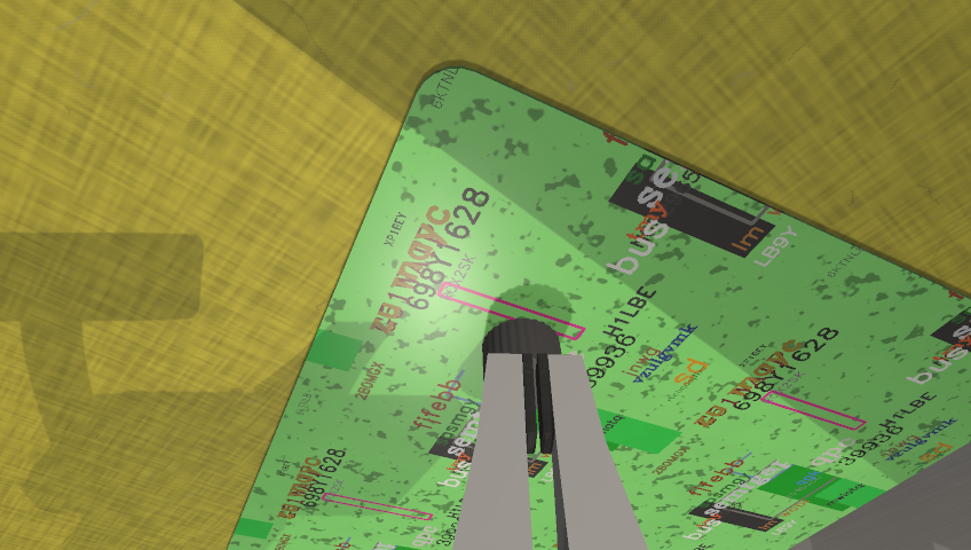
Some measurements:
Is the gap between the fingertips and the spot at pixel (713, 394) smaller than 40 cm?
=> Yes
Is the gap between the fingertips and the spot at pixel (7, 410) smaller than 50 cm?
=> Yes
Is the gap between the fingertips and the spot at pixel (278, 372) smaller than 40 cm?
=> Yes
